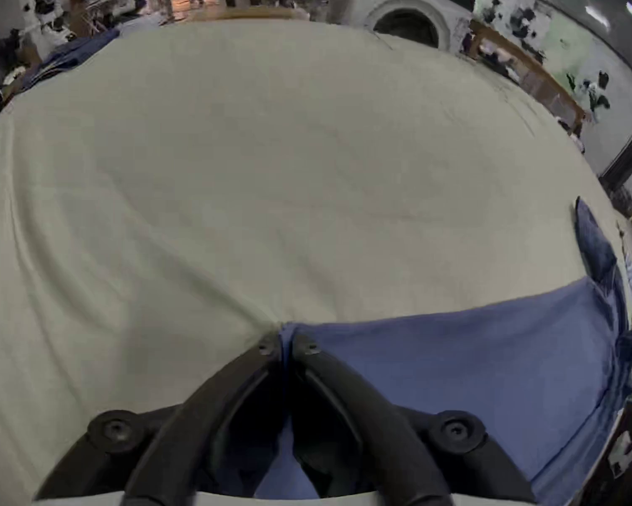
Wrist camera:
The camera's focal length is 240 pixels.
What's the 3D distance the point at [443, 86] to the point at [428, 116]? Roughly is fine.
about 17 cm
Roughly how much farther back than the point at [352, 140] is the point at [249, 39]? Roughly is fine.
about 10 cm
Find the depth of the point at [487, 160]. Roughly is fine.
about 23 cm
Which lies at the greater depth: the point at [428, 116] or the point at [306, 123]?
the point at [428, 116]
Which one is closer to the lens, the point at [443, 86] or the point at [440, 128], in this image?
the point at [440, 128]
